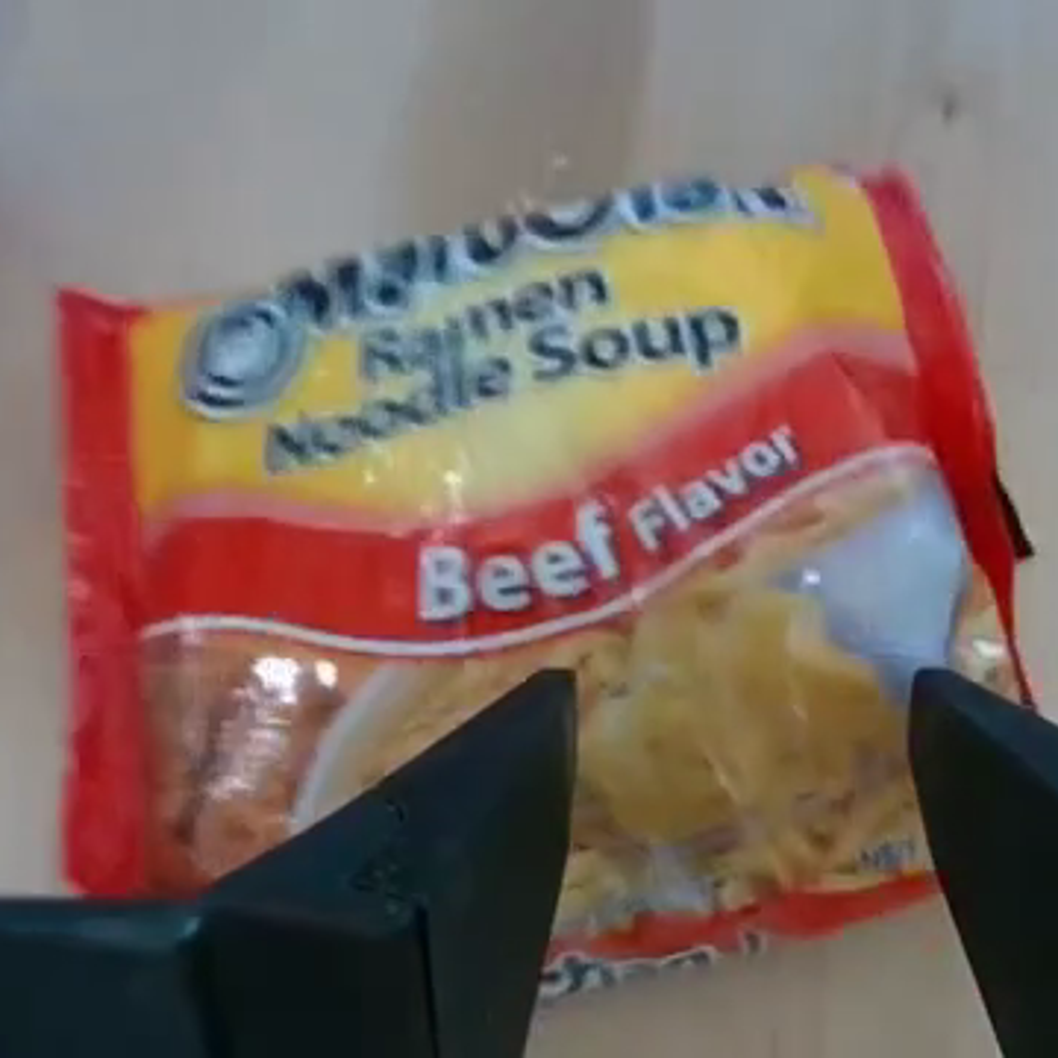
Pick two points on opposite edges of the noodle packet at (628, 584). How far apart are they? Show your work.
Actual size ≈ 13.3 cm
Opposite edges: (76, 689), (1008, 512)
Size in pixels = √((1008 − 76)² + (689 − 512)²) = 949 px
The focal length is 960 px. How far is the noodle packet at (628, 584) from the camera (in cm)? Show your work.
Distance = focal length × actual size / size in pixels = 960 × 13.3 / 949 = 13.5 cm
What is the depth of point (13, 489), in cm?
17.3
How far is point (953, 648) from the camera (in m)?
0.117
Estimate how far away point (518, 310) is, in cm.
13.3
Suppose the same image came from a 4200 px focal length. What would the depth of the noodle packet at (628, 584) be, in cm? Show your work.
Distance = focal length × actual size / size in pixels = 4200 × 13.3 / 949 = 58.9 cm
